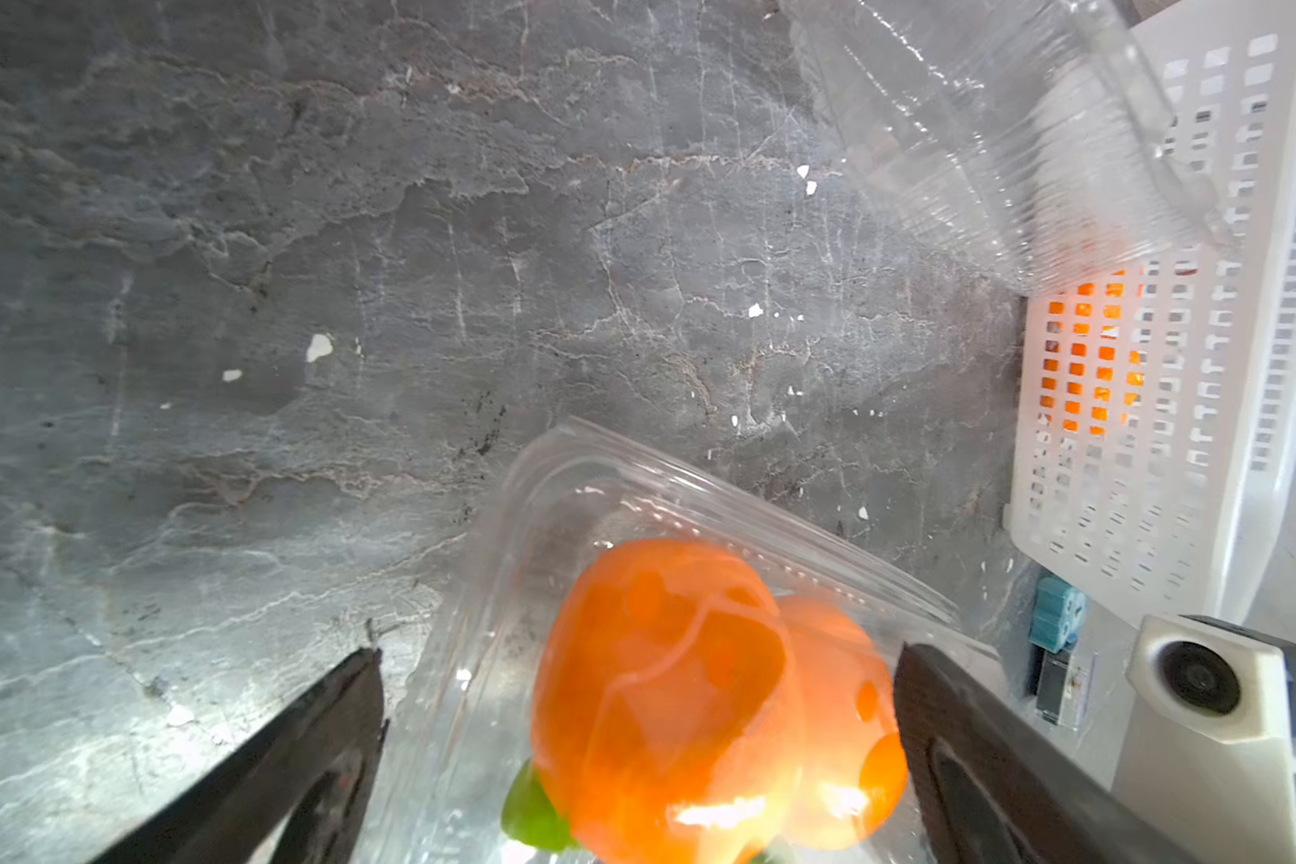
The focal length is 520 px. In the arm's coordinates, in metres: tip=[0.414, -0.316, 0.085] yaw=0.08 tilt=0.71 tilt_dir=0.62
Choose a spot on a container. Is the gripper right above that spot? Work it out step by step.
Container: pixel (518, 554)
Where the gripper would land: (504, 556)
Gap right in the picture ≈ 0.004 m
Gap up in the picture ≈ 0.000 m
Picture right, in the arm's axes = (cos(yaw), sin(yaw)) = (cos(0.08), sin(0.08)) = (0.997, 0.080)
Picture up, in the arm's axes = (-sin(yaw), cos(yaw)) = (-0.080, 0.997)
Move = gap right × picture right + gap up × picture up = 0.004 × (0.997, 0.080) + 0.000 × (-0.080, 0.997) = (0.004, 0.000) m
New position = tip + move = (0.414, -0.316) + (0.004, 0.000) = (0.418, -0.316) m
Length of the move = √(0.004² + 0.000²) = 0.004 m
Lined up (within 0.02 m)? 0.004 < 0.02, so yes
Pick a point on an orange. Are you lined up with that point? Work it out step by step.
Orange: pixel (685, 798)
Where the gripper would land: (504, 556)
Gap right in the picture ≈ 0.008 m
Gap up in the picture ≈ -0.025 m
Picture right, in the arm's axes = (cos(yaw), sin(yaw)) = (cos(0.08), sin(0.08)) = (0.997, 0.080)
Picture up, in the arm's axes = (-sin(yaw), cos(yaw)) = (-0.080, 0.997)
Move = gap right × picture right + gap up × picture up = 0.008 × (0.997, 0.080) + (-0.025) × (-0.080, 0.997) = (0.010, -0.024) m
New position = tip + move = (0.414, -0.316) + (0.010, -0.024) = (0.424, -0.340) m
Length of the move = √(0.010² + (-0.024)²) = 0.026 m
Lined up (within 0.02 m)? 0.026 ≥ 0.02, so no
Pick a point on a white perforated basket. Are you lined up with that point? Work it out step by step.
White perforated basket: pixel (1169, 373)
Where the gripper would land: (504, 556)
Gap right in the picture ≈ 0.301 m
Gap up in the picture ≈ 0.037 m
Picture right, in the arm's axes = (cos(yaw), sin(yaw)) = (cos(0.08), sin(0.08)) = (0.997, 0.080)
Picture up, in the arm's axes = (-sin(yaw), cos(yaw)) = (-0.080, 0.997)
Move = gap right × picture right + gap up × picture up = 0.301 × (0.997, 0.080) + 0.037 × (-0.080, 0.997) = (0.297, 0.061) m
New position = tip + move = (0.414, -0.316) + (0.297, 0.061) = (0.711, -0.255) m
Length of the move = √(0.297² + 0.061²) = 0.303 m
Lined up (within 0.02 m)? 0.303 ≥ 0.02, so no
